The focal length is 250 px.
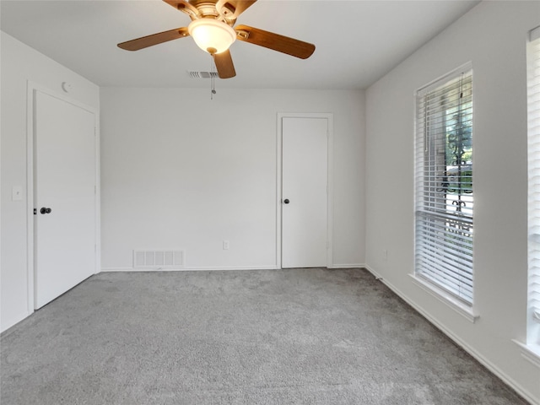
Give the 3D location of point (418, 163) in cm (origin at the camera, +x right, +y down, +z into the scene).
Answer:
(145, -38, 243)

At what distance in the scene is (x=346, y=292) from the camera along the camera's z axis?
110 inches

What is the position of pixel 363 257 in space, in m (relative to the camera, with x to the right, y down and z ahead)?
(1.33, 0.79, 3.59)

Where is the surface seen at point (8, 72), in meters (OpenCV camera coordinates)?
(-2.23, -1.10, 2.13)

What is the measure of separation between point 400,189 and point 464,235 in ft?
2.85

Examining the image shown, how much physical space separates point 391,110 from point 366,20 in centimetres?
116

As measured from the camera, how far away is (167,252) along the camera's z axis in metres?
3.41

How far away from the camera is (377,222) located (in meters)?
3.21

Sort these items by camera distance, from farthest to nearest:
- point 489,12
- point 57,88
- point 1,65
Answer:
point 57,88 → point 1,65 → point 489,12

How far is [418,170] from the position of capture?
244cm

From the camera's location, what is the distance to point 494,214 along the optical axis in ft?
5.32

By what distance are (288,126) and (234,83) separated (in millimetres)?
880

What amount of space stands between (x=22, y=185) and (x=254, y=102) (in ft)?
8.58

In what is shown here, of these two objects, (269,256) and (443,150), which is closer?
(443,150)

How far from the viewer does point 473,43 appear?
5.82 ft

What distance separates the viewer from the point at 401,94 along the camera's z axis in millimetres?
2645

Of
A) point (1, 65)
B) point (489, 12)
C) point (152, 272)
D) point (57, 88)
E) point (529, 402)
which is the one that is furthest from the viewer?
point (152, 272)

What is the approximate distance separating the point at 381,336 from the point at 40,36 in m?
3.81

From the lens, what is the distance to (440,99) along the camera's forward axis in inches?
85.0

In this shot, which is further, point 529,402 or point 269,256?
point 269,256

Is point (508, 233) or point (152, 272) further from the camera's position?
point (152, 272)

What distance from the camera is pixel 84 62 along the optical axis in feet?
8.59

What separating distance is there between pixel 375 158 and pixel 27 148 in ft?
12.2
